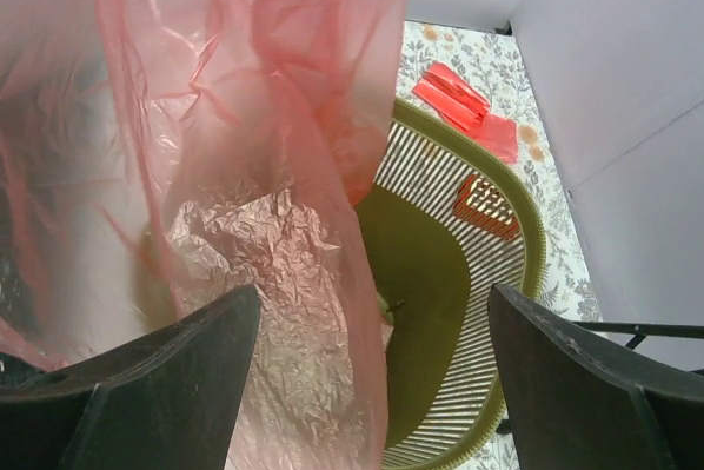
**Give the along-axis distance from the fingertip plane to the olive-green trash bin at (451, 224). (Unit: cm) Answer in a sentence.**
The axial distance from the jaws to the olive-green trash bin is 20.7 centimeters.

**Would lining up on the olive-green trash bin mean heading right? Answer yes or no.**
yes

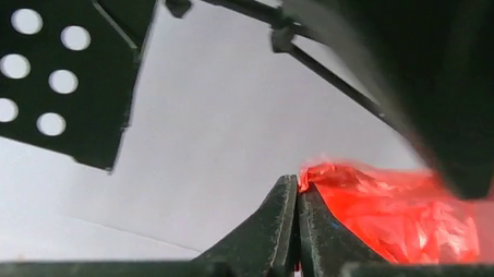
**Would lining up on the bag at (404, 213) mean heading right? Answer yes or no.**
yes

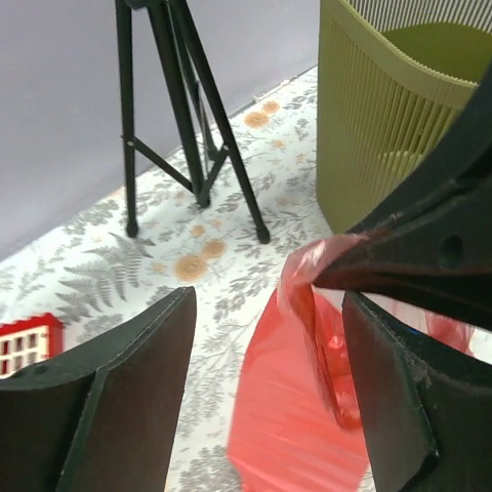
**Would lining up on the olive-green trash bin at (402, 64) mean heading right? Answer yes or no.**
yes

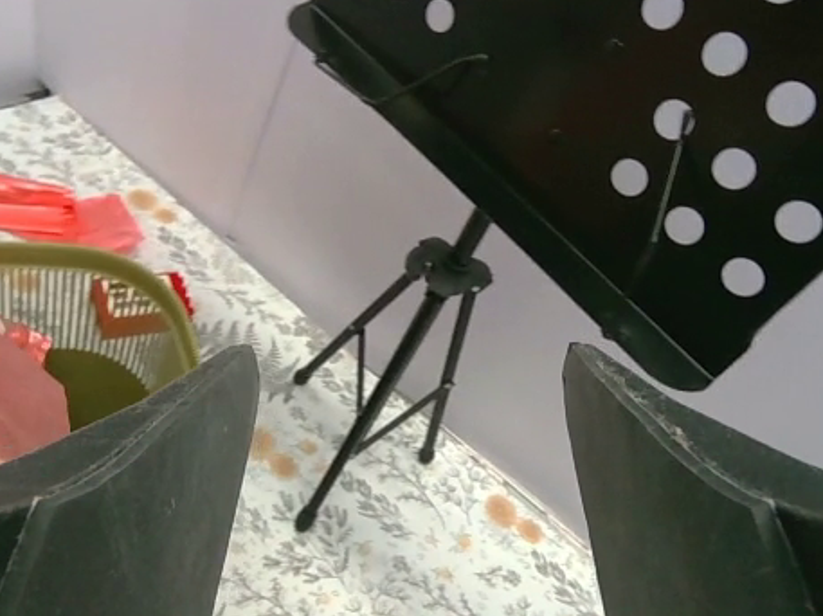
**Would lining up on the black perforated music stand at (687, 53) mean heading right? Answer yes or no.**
yes

